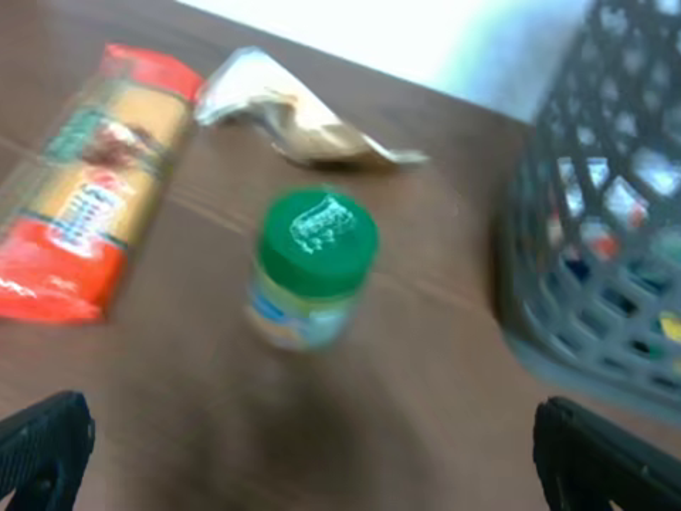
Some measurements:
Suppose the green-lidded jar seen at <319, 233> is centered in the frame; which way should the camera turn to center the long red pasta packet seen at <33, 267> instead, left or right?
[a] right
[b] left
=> b
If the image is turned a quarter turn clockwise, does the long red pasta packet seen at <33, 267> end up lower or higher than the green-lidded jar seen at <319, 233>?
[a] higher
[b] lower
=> a
